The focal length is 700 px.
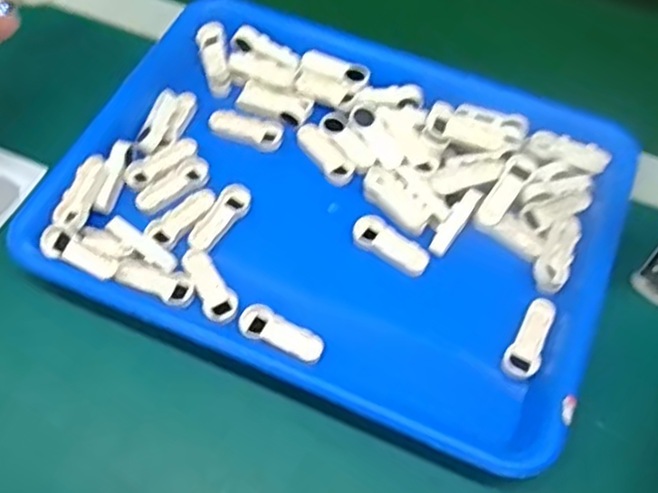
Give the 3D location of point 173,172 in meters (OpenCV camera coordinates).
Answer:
(-0.102, -0.048, 0.459)

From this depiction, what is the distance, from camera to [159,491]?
0.373m

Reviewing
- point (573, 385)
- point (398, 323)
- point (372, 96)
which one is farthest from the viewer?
point (372, 96)

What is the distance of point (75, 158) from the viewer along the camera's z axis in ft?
1.464

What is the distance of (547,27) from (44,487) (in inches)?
26.30

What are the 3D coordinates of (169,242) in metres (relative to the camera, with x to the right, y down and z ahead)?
(-0.098, -0.002, 0.433)

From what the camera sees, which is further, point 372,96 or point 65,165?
point 372,96

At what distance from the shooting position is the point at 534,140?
1.536 ft

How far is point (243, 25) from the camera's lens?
0.505m

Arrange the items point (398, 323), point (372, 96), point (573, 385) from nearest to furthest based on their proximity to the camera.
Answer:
point (573, 385), point (398, 323), point (372, 96)

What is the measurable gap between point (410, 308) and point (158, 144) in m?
0.199

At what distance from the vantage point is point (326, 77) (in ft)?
1.634

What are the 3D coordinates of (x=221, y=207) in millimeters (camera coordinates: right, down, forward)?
(-69, -25, 448)

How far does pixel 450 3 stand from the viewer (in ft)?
2.606

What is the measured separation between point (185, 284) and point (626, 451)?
267mm

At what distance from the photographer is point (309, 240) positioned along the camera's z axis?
0.443m

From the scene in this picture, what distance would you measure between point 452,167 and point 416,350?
123 mm

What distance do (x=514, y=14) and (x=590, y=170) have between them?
1.243 ft

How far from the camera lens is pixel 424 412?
0.387m

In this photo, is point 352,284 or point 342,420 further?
point 352,284

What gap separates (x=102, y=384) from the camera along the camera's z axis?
1.303 feet

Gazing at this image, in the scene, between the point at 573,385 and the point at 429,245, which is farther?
the point at 429,245

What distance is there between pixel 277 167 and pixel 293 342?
128mm
